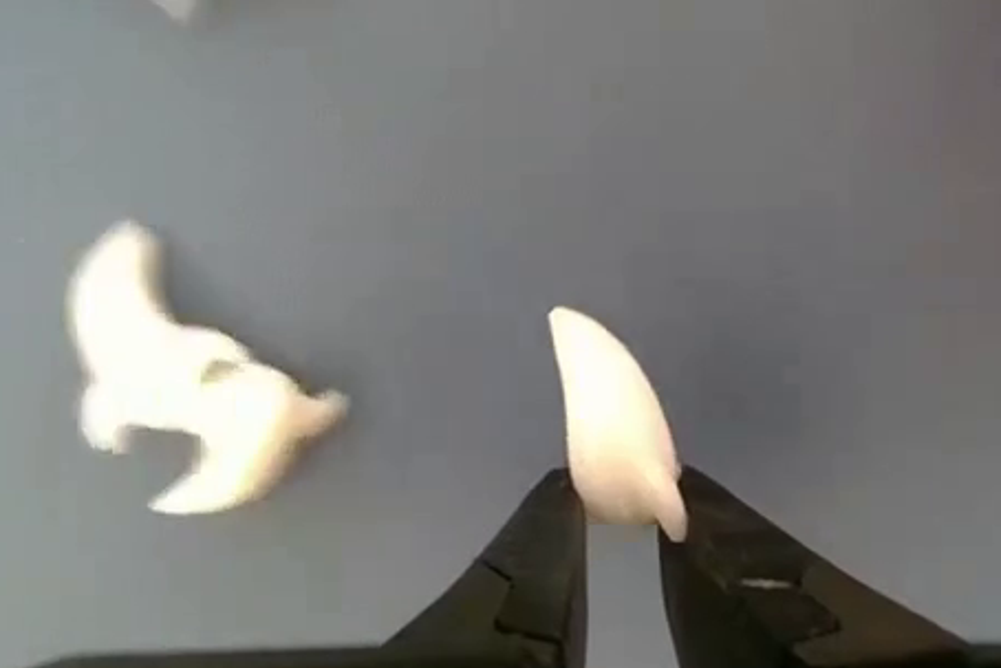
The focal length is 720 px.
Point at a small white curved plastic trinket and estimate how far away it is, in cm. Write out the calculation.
Location: (625, 468)
Edges: (600, 325), (633, 523)
Apparent span = √((633 − 600)² + (523 − 325)²) = 201 px
True span ≈ 2.8 cm
Distance = focal length × true span / apparent span = 720 × 2.8 / 201 = 10.0 cm
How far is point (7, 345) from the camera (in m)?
0.12
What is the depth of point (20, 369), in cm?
12.5
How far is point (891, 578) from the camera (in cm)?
12.1
